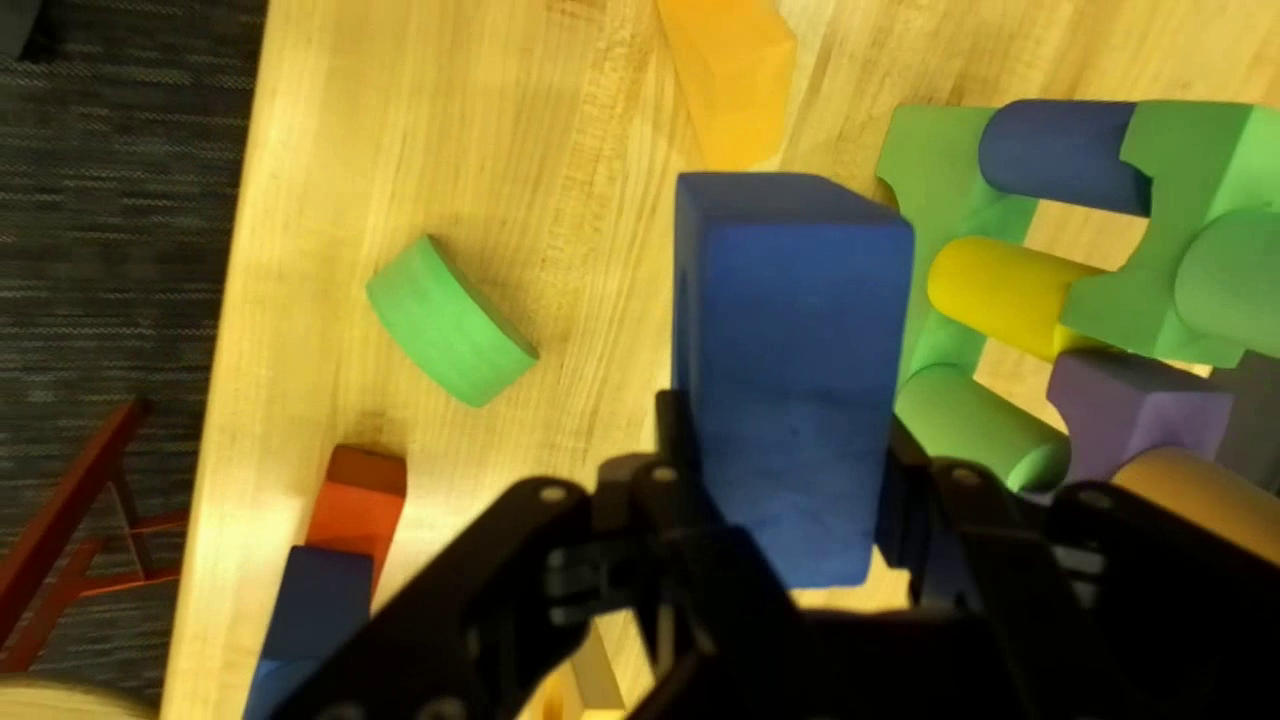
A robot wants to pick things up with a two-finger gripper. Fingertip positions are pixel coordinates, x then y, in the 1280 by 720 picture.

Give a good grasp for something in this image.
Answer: [[404, 364], [503, 281]]

